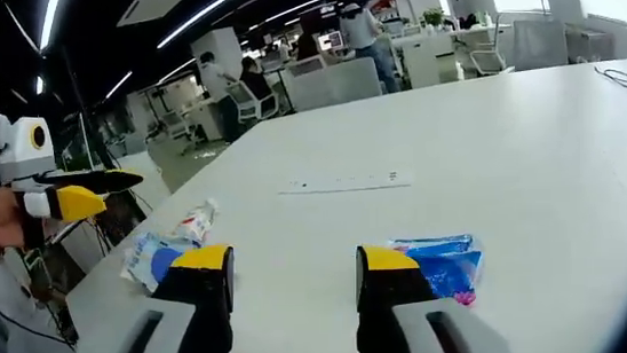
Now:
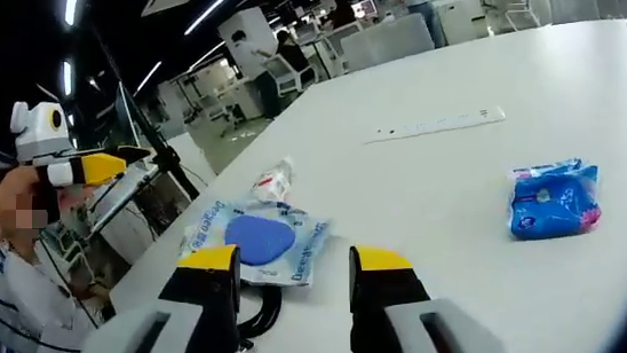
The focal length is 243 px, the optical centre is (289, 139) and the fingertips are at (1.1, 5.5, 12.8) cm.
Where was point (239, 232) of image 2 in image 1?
[161, 260]
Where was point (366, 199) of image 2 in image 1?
[264, 248]
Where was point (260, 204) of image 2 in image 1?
[180, 240]
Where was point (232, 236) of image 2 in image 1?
[156, 264]
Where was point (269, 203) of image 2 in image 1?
[187, 240]
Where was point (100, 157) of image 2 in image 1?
[75, 191]
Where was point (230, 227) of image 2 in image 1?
[156, 256]
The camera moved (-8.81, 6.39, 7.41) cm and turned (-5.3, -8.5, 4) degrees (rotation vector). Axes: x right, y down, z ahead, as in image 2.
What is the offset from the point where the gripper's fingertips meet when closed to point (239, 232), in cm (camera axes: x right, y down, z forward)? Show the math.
Same point in image 1: (161, 260)
Lens distortion: too large to triangulate
Depth: about 32.9 cm
Right of the camera: about -7.2 cm
Down from the camera: about 13.5 cm
From the fingertips = (right, down, depth) - fingertips = (-7.2, 13.5, 32.9) - (1.1, 5.5, 12.8) = (-8.3, 8.0, 20.1) cm
Between the fingers? no
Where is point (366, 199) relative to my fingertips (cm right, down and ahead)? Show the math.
Same point in image 1: (264, 248)
Lens distortion: too large to triangulate
Depth: about 34.1 cm
Right of the camera: about 11.6 cm
Down from the camera: about 9.0 cm
From the fingertips = (right, down, depth) - fingertips = (11.6, 9.0, 34.1) - (1.1, 5.5, 12.8) = (10.5, 3.5, 21.3) cm
Between the fingers? no
